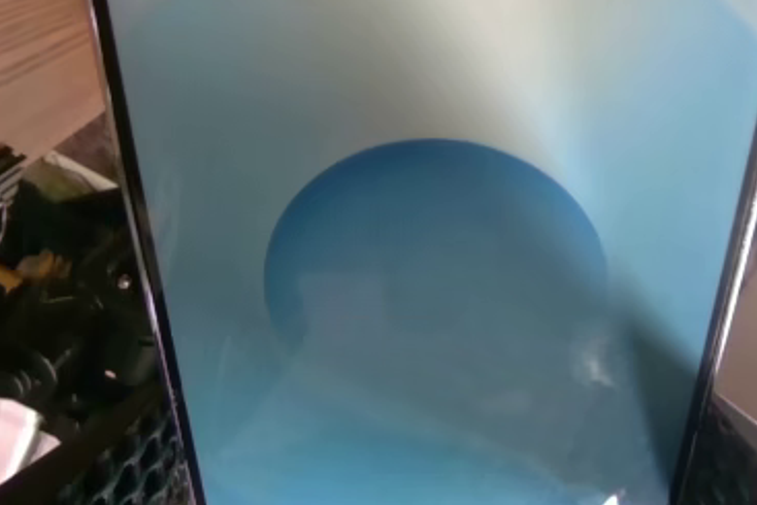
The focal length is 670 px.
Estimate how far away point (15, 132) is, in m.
0.58
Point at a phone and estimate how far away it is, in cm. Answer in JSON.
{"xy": [446, 64], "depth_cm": 6.8}
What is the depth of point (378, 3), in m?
0.07
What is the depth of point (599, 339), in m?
0.08
